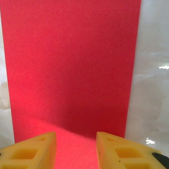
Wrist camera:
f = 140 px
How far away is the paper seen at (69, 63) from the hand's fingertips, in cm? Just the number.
5.1
